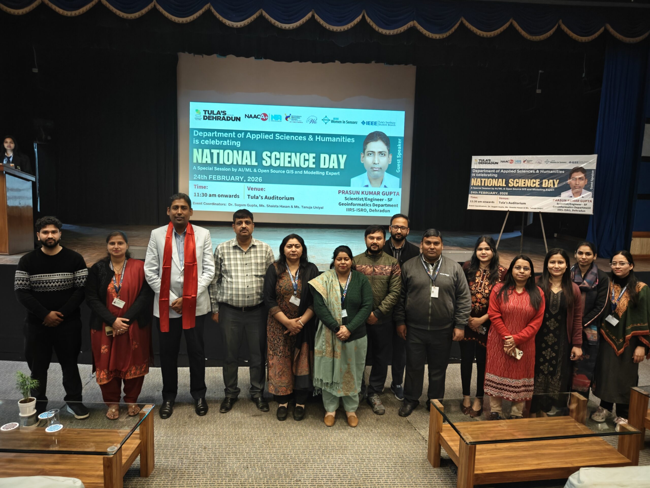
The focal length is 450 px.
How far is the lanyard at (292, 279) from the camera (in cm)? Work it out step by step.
Edges: (285, 262), (295, 296)
True span ≈ 29.5 cm
Span in the image = sqrt((295 - 285)^2 + (296 - 262)^2) = 35 px
Distance from the camera = focal length * true span / span in the image = 450 * 29.5 / 35 = 379.3 cm
